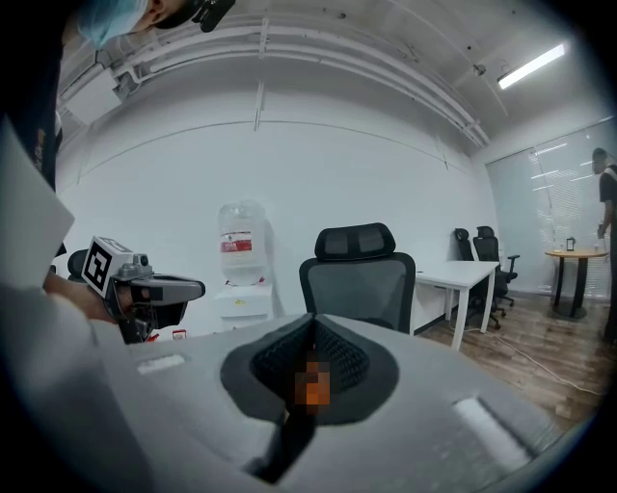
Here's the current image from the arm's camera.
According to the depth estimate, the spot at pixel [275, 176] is 1.025 metres from the camera.
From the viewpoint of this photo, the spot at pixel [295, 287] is 1.018 metres away.
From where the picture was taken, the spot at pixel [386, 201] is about 1.243 metres away.
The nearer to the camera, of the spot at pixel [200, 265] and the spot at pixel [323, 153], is the spot at pixel [200, 265].
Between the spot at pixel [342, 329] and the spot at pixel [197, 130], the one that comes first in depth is the spot at pixel [342, 329].
